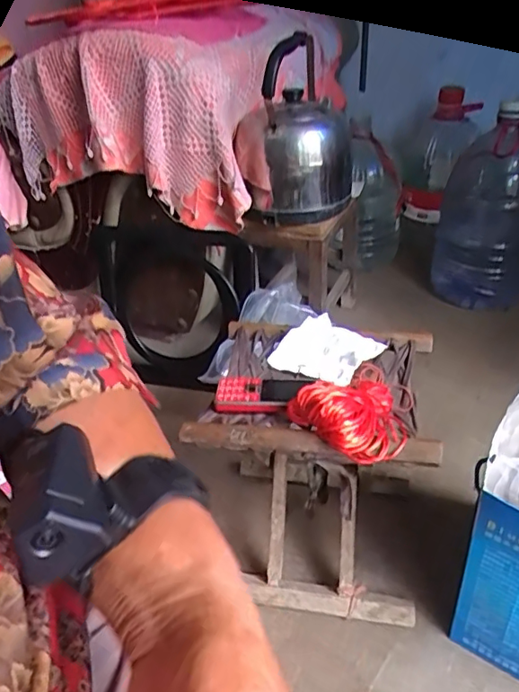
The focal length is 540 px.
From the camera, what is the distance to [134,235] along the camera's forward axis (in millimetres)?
1155

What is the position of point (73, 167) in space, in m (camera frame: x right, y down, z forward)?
(-0.371, -0.355, 1.085)

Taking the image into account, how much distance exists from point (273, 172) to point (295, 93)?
0.146m

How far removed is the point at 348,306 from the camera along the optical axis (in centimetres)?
147.8

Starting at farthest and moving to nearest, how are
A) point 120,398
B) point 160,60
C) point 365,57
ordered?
point 365,57 > point 160,60 > point 120,398

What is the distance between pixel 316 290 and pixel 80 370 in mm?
894

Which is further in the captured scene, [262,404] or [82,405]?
[262,404]

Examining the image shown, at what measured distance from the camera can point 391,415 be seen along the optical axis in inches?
24.31

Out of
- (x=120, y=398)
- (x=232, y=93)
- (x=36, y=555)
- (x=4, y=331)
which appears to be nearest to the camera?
(x=36, y=555)

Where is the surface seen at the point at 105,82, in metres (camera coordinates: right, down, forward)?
(-0.275, -0.470, 0.971)

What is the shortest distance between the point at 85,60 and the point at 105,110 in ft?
0.278

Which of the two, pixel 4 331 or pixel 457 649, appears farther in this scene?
pixel 457 649

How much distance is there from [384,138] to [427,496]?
1124 mm

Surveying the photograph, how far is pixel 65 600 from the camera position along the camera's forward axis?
292 mm

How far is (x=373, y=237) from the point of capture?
1.644m

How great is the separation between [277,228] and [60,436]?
34.96 inches

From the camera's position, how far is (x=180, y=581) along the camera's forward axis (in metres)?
0.213

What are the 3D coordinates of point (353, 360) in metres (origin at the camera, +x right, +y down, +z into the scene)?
(0.119, 0.019, 0.689)

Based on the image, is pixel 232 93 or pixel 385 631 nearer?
pixel 385 631

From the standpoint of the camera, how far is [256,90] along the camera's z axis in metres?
0.989

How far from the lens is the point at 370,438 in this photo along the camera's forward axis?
576 mm

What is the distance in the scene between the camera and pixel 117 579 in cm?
22.7

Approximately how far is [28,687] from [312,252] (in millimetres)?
967
